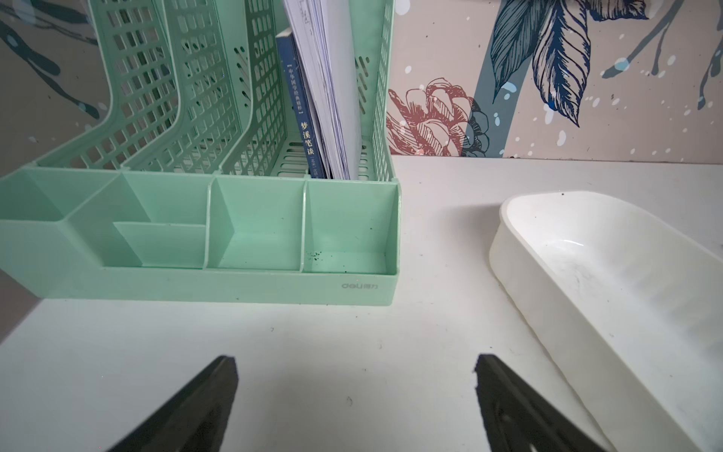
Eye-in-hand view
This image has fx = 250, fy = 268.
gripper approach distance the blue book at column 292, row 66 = 14 cm
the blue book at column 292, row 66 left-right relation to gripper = left
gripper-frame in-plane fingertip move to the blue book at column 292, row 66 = 5 cm left, 10 cm up
